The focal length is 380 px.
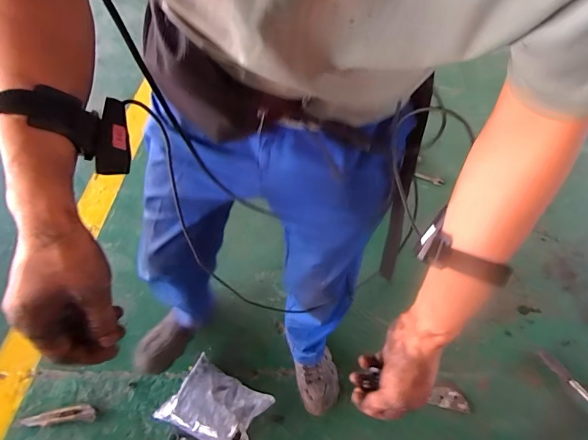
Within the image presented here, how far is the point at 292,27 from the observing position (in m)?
0.276

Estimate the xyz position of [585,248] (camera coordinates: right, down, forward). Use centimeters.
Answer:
(100.7, 9.8, 122.2)

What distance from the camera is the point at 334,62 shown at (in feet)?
1.070

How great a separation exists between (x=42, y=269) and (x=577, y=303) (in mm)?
1419

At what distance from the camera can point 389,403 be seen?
378mm

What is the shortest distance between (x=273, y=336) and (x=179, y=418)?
307 millimetres

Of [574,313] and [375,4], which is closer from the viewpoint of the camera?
[375,4]

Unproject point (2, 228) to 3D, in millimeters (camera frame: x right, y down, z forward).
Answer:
(-916, 25, 1296)

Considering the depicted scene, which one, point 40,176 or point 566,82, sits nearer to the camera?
point 566,82

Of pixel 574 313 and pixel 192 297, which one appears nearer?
pixel 192 297

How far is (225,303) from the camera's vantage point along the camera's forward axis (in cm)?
114.5

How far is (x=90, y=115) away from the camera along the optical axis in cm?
36.2

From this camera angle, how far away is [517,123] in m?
0.302

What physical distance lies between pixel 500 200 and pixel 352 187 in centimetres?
23.9

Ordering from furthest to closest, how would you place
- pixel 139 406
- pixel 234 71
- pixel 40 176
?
pixel 139 406, pixel 234 71, pixel 40 176

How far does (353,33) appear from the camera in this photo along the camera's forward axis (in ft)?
0.975

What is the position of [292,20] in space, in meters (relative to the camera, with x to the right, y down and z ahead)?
(0.000, -0.142, 0.270)

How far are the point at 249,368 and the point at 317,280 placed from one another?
0.517m

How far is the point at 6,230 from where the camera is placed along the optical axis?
1.300 meters

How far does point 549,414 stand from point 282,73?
1.184 m

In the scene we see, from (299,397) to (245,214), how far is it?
0.562 meters

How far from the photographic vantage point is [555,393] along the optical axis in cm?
102.2

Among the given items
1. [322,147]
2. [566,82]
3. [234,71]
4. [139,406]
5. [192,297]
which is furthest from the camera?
[139,406]
